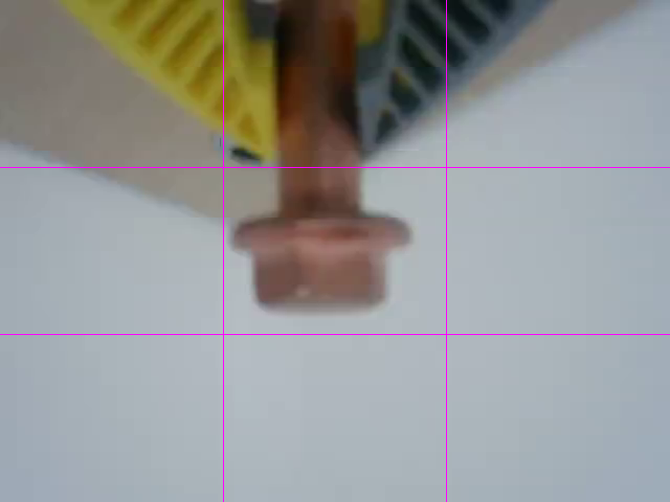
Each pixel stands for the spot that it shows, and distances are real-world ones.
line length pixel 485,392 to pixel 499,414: 28 millimeters
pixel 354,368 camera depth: 422 millimeters
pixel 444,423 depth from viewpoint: 440 millimeters
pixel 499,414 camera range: 441 millimeters
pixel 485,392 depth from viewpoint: 435 millimeters
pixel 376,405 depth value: 433 millimeters
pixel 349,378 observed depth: 425 millimeters
